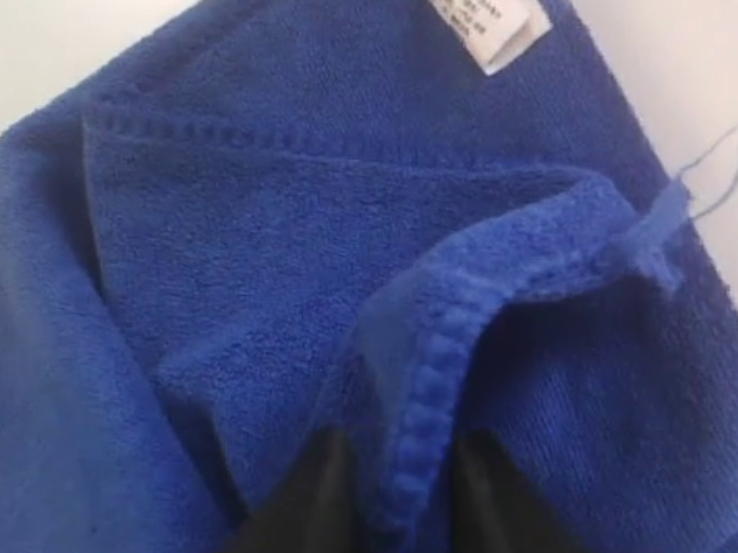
(1) Find which of point (269,408) and point (608,410) lies farther from the camera.
Solution: point (269,408)
(2) Can you tell how far the blue towel at (201,246) is from the camera in meters? Roughly is fine.
Solution: 0.20 metres
(3) how far is the white label at (488,5) from the blue towel at (201,246) in real life
Measure in meters. Roughly is fine.
Solution: 0.09 metres
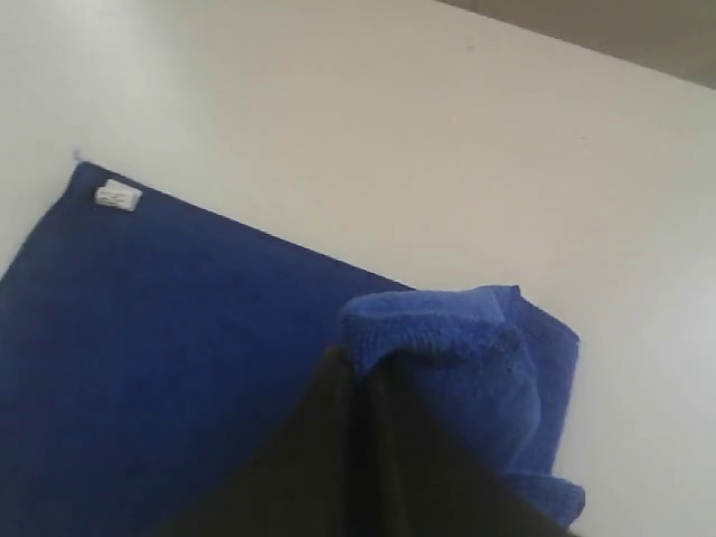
(4) Find which of point (636,261) and point (389,101) lies farther from the camera.
Solution: point (389,101)
(5) Can you tell how far the label at (118,198) is from the camera in meters? Roughly is fine.
Solution: 0.41 metres
(6) how far is point (575,333) from the label at (118,198) in real life
Measure in meters. Roughly is fine.
Solution: 0.34 metres
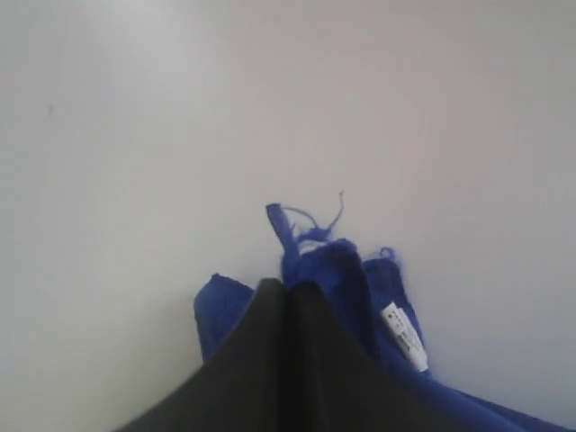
(7) Find which of the white label at (405,336) and point (423,126) lies farther from the camera.
Solution: point (423,126)
(8) Can you tell how far point (180,327) is from the camera in meters? Roughly is fine.
Solution: 0.21 metres
(9) how far is the white label at (405,336) from point (423,126) in real life
Measure in meters. Roughly is fine.
Solution: 0.10 metres
